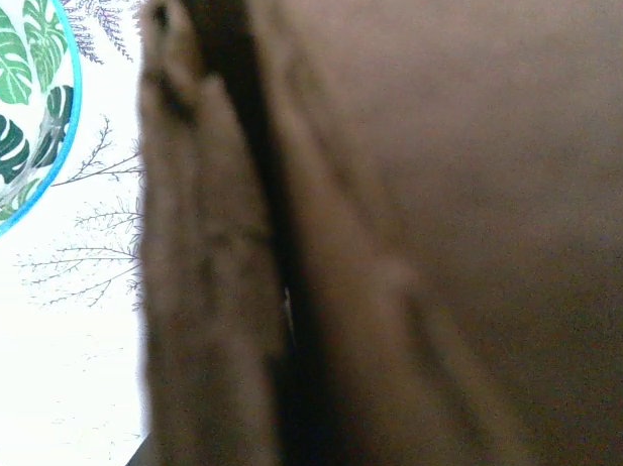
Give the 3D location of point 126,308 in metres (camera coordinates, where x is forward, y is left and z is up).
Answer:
(0.175, 0.083, -0.034)

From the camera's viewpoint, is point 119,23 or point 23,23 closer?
point 23,23

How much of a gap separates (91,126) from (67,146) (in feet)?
0.196

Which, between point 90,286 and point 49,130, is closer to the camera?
point 49,130

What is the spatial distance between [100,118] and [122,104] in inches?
0.46

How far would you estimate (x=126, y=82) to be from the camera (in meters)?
0.179

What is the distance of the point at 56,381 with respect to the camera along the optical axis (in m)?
0.164

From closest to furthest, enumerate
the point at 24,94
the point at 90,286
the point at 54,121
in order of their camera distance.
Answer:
1. the point at 54,121
2. the point at 24,94
3. the point at 90,286

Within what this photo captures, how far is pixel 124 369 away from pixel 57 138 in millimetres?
104

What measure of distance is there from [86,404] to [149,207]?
9.0cm

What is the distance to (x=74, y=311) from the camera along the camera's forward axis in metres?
0.167

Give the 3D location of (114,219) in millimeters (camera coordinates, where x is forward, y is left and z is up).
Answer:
(175, 88, 6)

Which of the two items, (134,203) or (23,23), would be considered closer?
(23,23)

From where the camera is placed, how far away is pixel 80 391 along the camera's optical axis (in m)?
0.167

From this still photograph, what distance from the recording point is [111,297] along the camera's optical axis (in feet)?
0.568

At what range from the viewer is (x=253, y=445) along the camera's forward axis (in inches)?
2.37

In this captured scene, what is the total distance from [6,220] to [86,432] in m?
0.104

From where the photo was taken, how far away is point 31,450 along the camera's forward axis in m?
0.160

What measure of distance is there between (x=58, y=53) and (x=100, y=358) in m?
0.122

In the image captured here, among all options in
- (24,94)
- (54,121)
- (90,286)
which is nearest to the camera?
(54,121)

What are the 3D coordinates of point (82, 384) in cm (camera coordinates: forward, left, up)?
(16.7, 9.9, -6.5)

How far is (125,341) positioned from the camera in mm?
174

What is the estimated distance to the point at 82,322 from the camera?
0.168 meters
